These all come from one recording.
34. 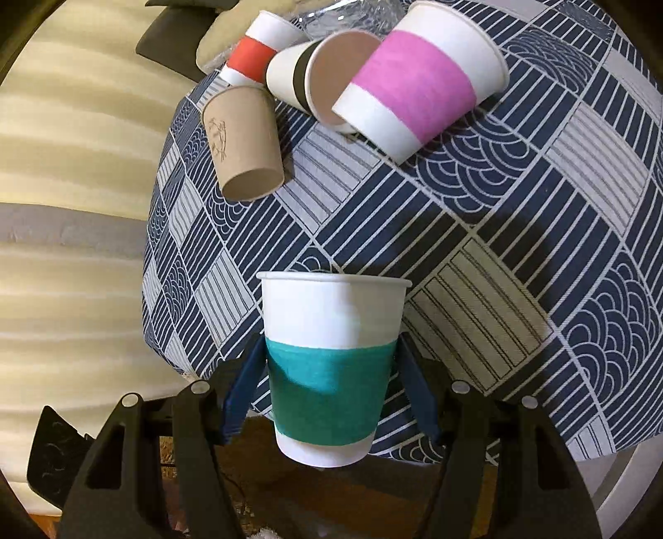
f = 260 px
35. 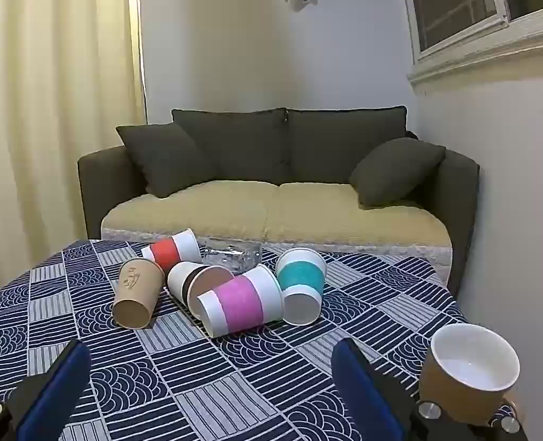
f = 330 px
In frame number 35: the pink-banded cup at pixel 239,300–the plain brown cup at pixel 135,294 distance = 13.1 cm
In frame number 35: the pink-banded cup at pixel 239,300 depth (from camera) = 36.4 cm
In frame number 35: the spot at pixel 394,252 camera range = 89.7 cm
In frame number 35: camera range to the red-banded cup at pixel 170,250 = 50.7 cm
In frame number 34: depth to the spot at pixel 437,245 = 13.5 cm
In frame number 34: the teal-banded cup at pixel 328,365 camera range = 9.1 cm
